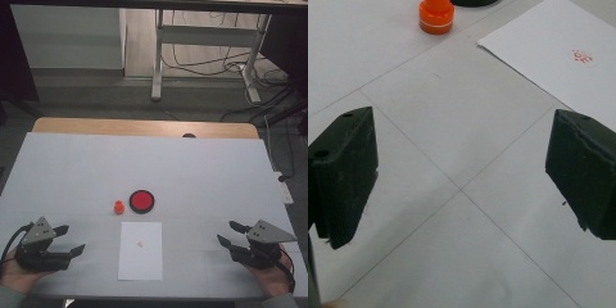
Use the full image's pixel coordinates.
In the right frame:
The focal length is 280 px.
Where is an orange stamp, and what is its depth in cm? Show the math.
Location: (437, 16)
Opposite edges: (420, 17), (453, 17)
Size in the image = 453 − 420 = 33 px
True size ≈ 2.4 cm
Depth = focal length × true size ÷ size in the image = 280 × 2.4 ÷ 33 = 20.4 cm
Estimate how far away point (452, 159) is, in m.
0.15
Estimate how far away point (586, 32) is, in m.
0.22
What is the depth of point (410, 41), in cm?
20.1
